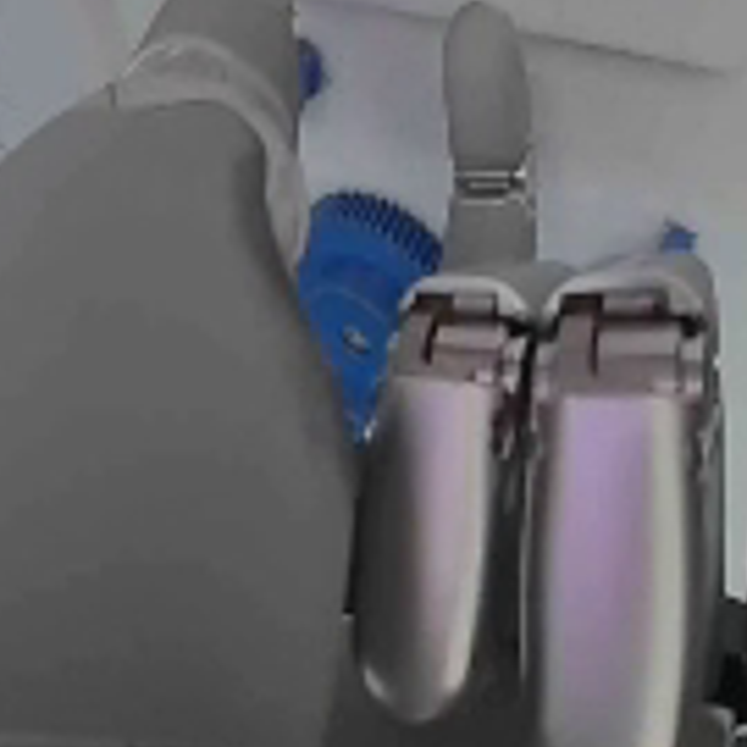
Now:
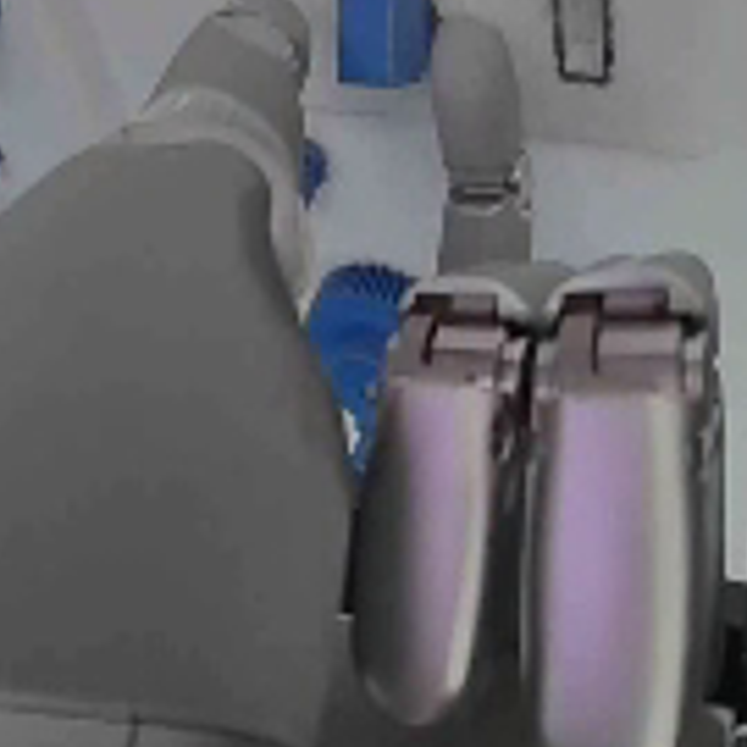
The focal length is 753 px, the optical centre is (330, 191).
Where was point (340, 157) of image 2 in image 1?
[339, 61]
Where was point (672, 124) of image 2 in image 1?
[706, 29]
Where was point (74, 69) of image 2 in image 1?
out of view
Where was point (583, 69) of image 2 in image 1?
out of view
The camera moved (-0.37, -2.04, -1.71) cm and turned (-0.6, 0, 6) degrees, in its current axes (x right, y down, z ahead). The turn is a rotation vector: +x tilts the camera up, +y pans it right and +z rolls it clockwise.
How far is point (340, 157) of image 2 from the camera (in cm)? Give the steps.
Match in image 1: (339, 61)
Lens distortion: too large to triangulate
Depth by eye ≈ 20.1 cm
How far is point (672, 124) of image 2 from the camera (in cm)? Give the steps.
Match in image 1: (706, 29)
Lens distortion: too large to triangulate
Depth by eye ≈ 13.9 cm
